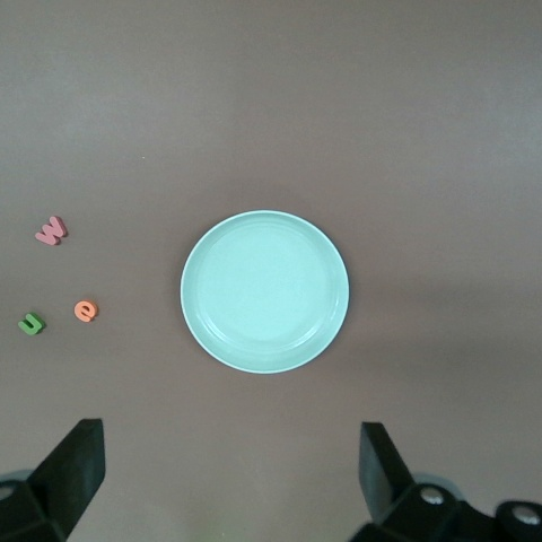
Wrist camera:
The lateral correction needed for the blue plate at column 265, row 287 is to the right.
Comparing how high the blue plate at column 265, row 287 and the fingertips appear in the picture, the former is higher.
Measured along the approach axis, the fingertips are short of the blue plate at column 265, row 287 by 37.2 cm.
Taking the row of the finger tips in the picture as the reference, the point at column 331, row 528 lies below it.
